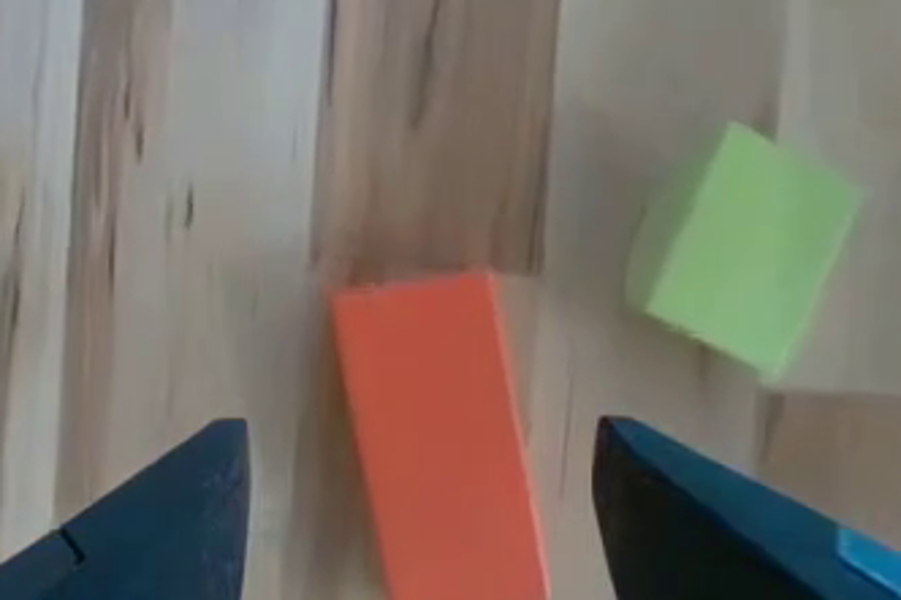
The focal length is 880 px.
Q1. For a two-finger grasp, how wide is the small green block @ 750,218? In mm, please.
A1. 32 millimetres

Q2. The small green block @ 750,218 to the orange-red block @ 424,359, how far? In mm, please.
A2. 60 millimetres

